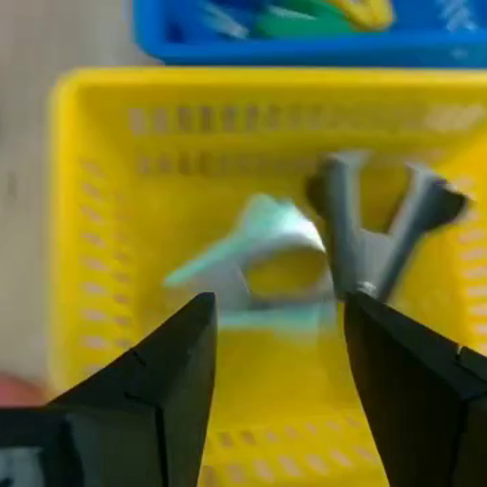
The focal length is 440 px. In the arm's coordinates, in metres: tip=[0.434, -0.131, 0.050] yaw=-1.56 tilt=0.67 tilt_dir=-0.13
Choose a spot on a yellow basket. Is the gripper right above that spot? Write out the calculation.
Yellow basket: pixel (184, 140)
Spot straight below the gripper: (269, 333)
Offset right in the picture ≈ -0.029 m
Offset up in the picture ≈ 0.058 m
Picture right, in the arm's axes = (cos(yaw), sin(yaw)) = (cos(-1.56), sin(-1.56)) = (0.011, -1.000)
Picture up, in the arm's axes = (-sin(yaw), cos(yaw)) = (1.000, 0.011)
Move = offset right × picture right + offset up × picture up = -0.029 × (0.011, -1.000) + 0.058 × (1.000, 0.011) = (0.058, 0.030) m
Goal = tip + move = (0.434, -0.131) + (0.058, 0.030) = (0.492, -0.101) m
Length of the move = √(0.058² + 0.030²) = 0.065 m
Lined up (within 0.02 m)? 0.065 ≥ 0.02, so no
